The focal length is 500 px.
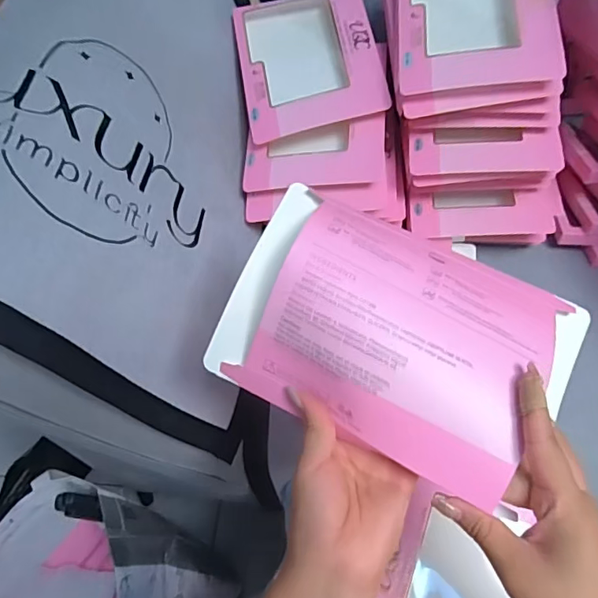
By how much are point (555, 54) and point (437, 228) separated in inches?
7.92

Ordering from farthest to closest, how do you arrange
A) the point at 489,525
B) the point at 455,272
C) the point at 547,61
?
the point at 547,61, the point at 455,272, the point at 489,525

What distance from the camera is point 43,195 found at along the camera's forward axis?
37.1cm

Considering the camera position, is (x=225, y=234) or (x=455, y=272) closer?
(x=455, y=272)

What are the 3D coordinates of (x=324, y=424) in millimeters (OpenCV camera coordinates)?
(16, 79, 308)

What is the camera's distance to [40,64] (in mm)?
419

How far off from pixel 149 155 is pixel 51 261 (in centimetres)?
15.7

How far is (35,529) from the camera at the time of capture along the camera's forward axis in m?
0.706

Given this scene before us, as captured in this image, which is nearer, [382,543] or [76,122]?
[382,543]

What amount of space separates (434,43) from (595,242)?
0.300 metres

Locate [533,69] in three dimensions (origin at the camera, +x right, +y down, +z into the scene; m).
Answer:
(0.237, -0.230, 0.522)

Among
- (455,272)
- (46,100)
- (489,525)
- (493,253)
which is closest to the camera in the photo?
(489,525)

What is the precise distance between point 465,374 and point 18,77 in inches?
15.99

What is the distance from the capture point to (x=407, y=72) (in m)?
0.537

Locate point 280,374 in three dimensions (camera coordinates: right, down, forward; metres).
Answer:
(-0.012, 0.051, 0.330)

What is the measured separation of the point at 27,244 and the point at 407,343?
266mm

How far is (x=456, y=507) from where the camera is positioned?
0.949ft

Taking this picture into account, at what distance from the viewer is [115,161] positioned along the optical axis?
1.426ft

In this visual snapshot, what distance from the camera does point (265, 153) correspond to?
1.927ft

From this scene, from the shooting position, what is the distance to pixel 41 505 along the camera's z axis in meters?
0.715

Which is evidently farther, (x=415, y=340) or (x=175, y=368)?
(x=175, y=368)

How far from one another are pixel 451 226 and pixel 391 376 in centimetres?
35.2

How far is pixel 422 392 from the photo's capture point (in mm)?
297
